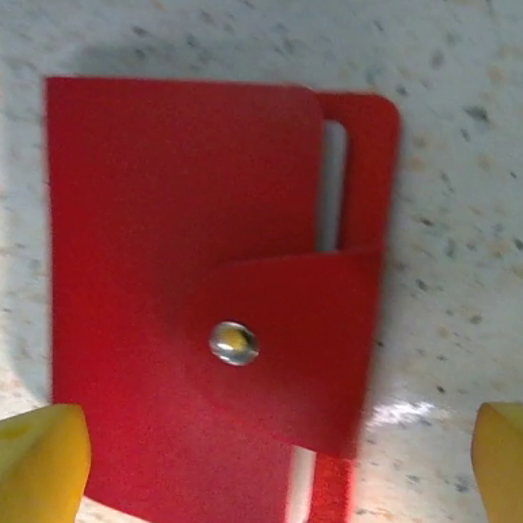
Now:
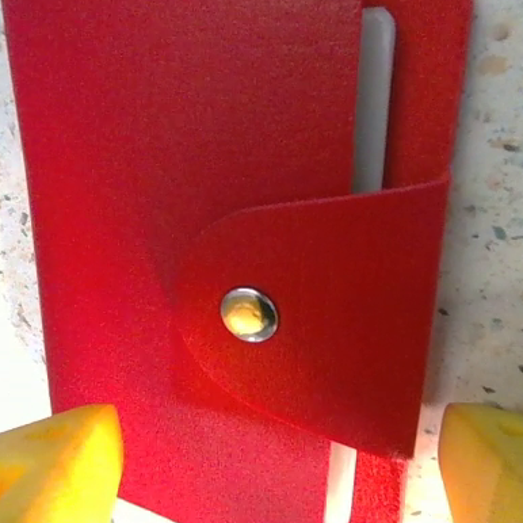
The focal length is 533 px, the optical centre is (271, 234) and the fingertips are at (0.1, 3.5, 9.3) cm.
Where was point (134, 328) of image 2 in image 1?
[134, 352]
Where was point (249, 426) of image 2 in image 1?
[228, 435]
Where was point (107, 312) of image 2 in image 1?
[113, 342]
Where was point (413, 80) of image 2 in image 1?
[358, 172]
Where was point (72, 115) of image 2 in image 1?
[95, 182]
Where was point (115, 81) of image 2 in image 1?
[134, 160]
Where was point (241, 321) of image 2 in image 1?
[227, 348]
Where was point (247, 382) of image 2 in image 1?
[229, 397]
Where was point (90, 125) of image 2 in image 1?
[109, 190]
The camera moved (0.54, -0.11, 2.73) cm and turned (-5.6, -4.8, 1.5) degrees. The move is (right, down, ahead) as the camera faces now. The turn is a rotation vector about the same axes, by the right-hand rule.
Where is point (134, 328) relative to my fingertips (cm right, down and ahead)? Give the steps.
In image 1: (134, 352)
Lens distortion: small
With the camera's turn undone = (134, 352) rotated by (5.6, 4.8, -1.5) degrees = (185, 300)
Parallax in x = 185 − 134 = 51 px
Pixels from centre = 185 − 271 = -86 px
Depth = (focal length × move right − pixels from centre × move ahead) / parallax = (533 × 0.54 − (-86) × 2.73) / 51 = (287.82 − (-234.78)) / 51 = 522.6 / 51 = 10.2 cm
Right of the camera = (x − centre x) × depth / focal length = (134 − 271) × 10.2 / 533 = -2.6 cm
Down from the camera = (y − centre y) × depth / focal length = (328 − 234) × 10.2 / 533 = 1.8 cm
Offset = (right, down, depth) − fingertips = (-2.6, 1.8, 10.2) − (0.1, 3.5, 9.3) = (-2.7, -1.7, 0.9) cm
Would closing now pinch that exact spot? no
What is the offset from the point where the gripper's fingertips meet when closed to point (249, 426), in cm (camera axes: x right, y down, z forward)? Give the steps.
In image 1: (228, 435)
Lens distortion: small
With the camera's turn undone = (228, 435) rotated by (5.6, 4.8, -1.5) degrees = (278, 377)
Parallax in y = 377 − 426 = -49 px
Pixels from centre = 377 − 234 = 143 px
Depth = (focal length × move down − pixels from centre × move ahead) / parallax = (533 × (-0.11) − 143 × 2.73) / (-49) = (-58.63 − 390.39) / (-49) = -449.02 / (-49) = 9.2 cm
Right of the camera = (x − centre x) × depth / focal length = (249 − 271) × 9.2 / 533 = -0.4 cm
Down from the camera = (y − centre y) × depth / focal length = (426 − 234) × 9.2 / 533 = 3.3 cm
Offset = (right, down, depth) − fingertips = (-0.4, 3.3, 9.2) − (0.1, 3.5, 9.3) = (-0.5, -0.2, -0.1) cm
Would closing now pinch that exact spot? yes
